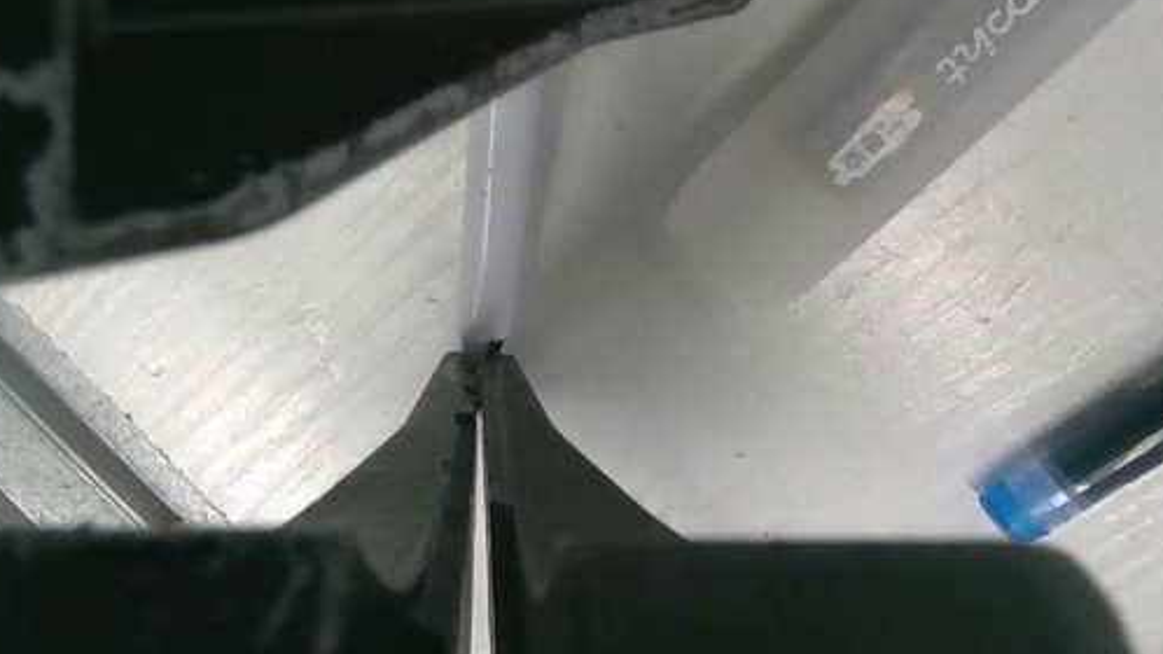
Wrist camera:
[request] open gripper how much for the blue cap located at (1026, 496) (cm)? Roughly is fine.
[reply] 1
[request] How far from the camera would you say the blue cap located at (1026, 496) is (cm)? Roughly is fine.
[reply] 13
